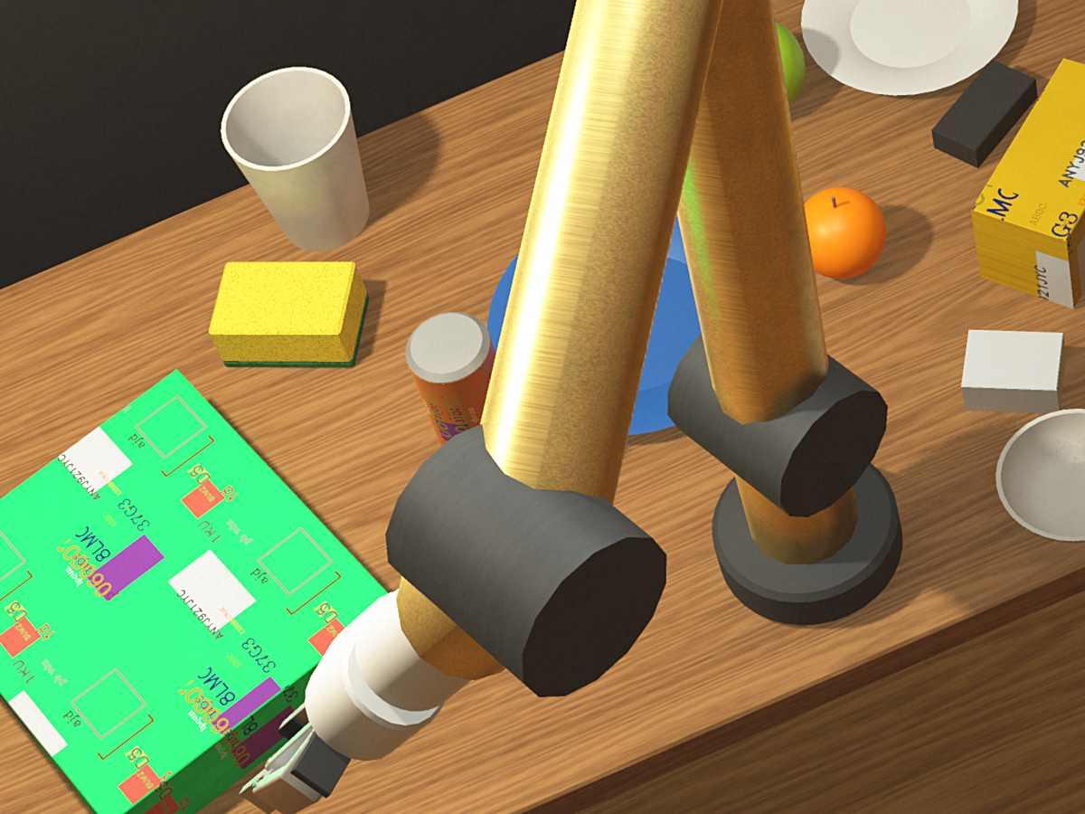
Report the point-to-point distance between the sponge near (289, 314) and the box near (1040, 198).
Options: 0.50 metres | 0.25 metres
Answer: 0.50 metres
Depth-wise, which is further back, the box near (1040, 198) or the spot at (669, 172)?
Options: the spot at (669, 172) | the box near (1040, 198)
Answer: the box near (1040, 198)
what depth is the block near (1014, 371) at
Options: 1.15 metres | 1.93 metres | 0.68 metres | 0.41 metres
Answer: 1.93 metres
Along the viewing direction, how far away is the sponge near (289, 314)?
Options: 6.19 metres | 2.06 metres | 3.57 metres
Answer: 2.06 metres
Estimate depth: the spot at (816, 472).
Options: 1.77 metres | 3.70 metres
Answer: 1.77 metres
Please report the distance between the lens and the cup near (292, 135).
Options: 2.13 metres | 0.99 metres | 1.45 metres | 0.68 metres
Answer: 2.13 metres
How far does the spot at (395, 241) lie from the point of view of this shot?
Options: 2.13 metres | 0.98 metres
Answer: 2.13 metres
